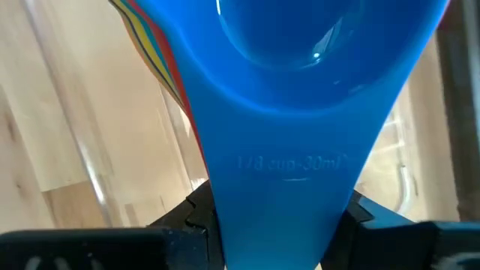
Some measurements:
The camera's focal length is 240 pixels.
Is the blue measuring cup at (315, 67) left or right of the gripper, and by how much? In inches, please. -> Just about 0.2 inches to the right.
Figure out whether the stacked cups at (154, 52) lies left or right of the hand. -> Looks like left.
the depth at the stacked cups at (154, 52)? In inches, please. -> The depth is 2.3 inches.
What vertical offset, in the gripper frame, lies between the stacked cups at (154, 52) and the gripper's approach axis? In inches, please. -> Estimate: 2.1 inches up.
Which direction, up or down in its own view, must the hand go to point right at the blue measuring cup at (315, 67)? -> Move up in the image.
